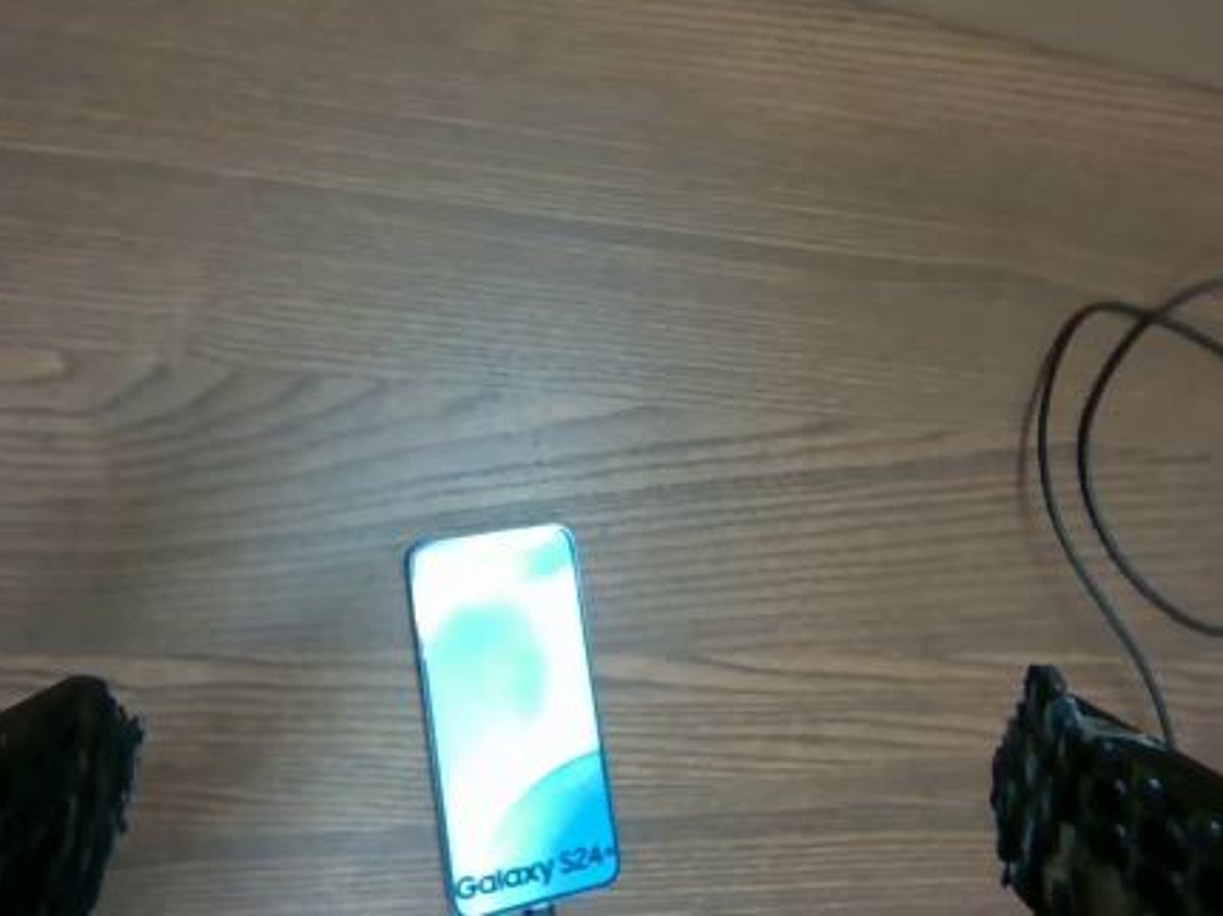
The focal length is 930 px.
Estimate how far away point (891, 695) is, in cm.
47.1
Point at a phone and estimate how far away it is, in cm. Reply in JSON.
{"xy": [496, 584], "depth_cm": 41.3}
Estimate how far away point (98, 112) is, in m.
0.408
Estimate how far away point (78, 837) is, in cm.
8.8
